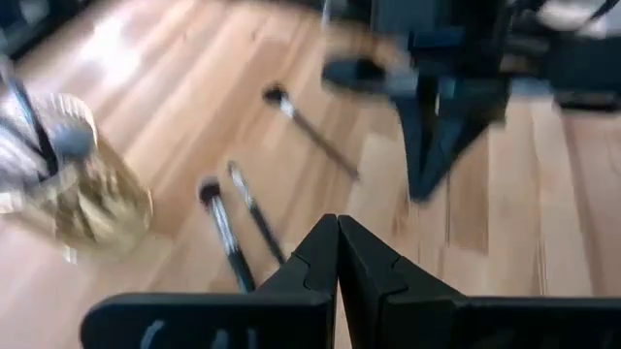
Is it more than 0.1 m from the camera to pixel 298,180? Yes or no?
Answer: yes
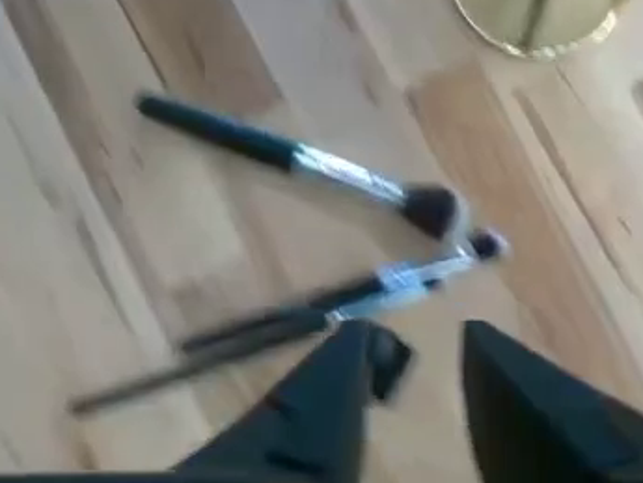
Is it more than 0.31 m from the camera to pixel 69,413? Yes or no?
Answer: no
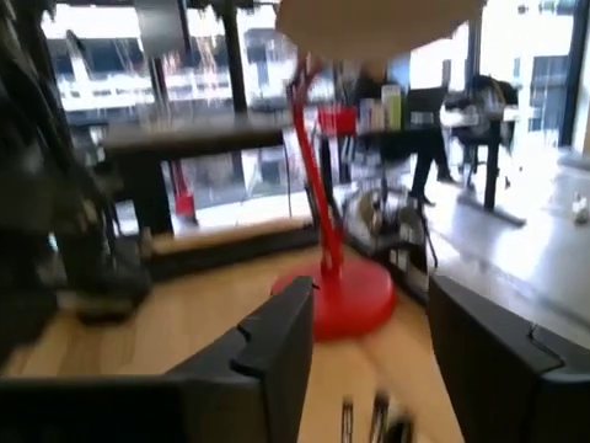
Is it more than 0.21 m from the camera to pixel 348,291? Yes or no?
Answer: yes
